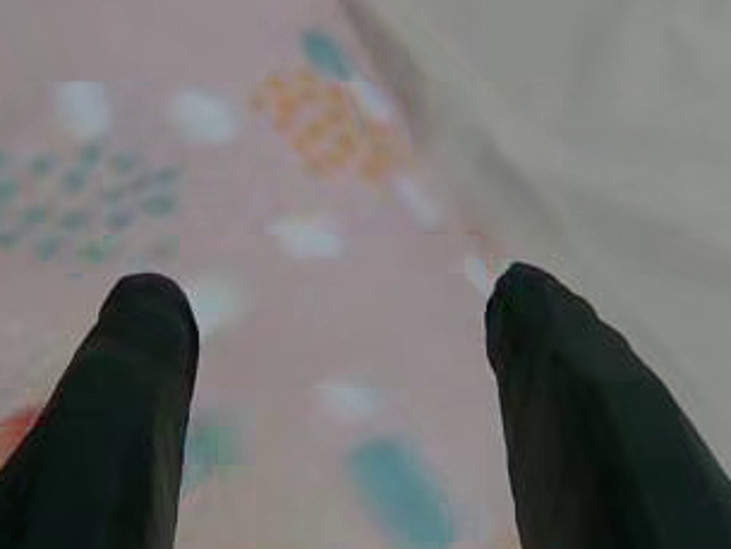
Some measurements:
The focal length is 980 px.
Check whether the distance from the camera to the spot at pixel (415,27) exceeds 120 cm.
no
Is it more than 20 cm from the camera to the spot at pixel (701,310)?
yes
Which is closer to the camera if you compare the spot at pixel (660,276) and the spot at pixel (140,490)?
the spot at pixel (140,490)
